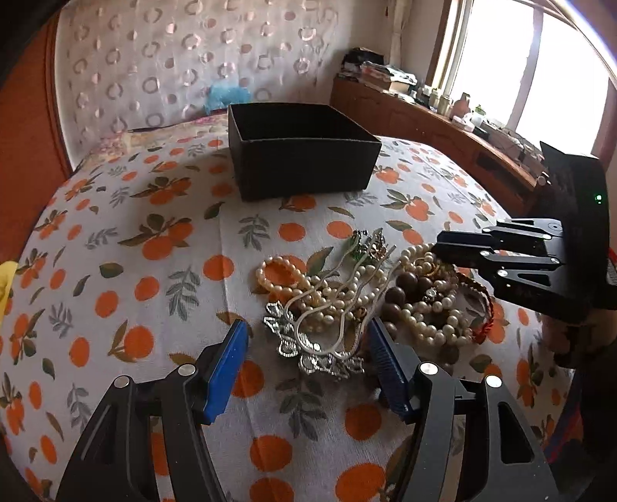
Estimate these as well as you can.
Input: From where this photo was taken, how far away is point (x=230, y=98)?
A. 106.2 inches
B. 59.7 inches
Output: B.
Input: The black open box located at (x=301, y=154) is less than 20 inches from camera, true?
A. Yes
B. No
Output: A.
Input: Where along the depth axis is point (x=225, y=326), counting from the camera?
A. 5.0 inches
B. 3.1 inches
Output: A.
Input: Which has the lower depth value, point (x=397, y=268) or the silver hair comb located at (x=309, y=348)?
A. point (x=397, y=268)
B. the silver hair comb located at (x=309, y=348)
Output: B.
